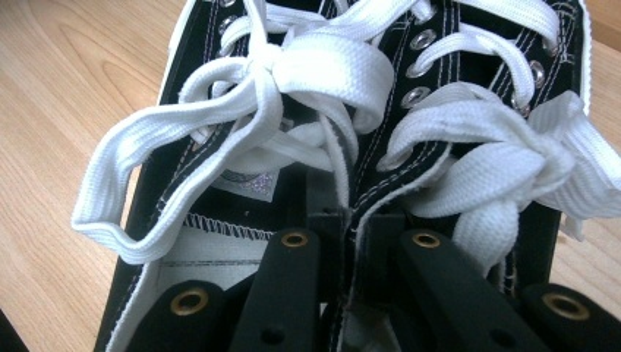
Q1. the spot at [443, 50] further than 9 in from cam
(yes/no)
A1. no

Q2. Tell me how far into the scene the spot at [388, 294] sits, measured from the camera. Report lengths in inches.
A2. roughly 3.1 in

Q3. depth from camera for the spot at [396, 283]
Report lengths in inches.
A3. roughly 3.0 in

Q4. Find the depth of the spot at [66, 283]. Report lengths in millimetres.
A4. roughly 158 mm

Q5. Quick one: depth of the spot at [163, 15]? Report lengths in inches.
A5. roughly 8.1 in

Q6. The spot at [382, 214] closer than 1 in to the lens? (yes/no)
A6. no

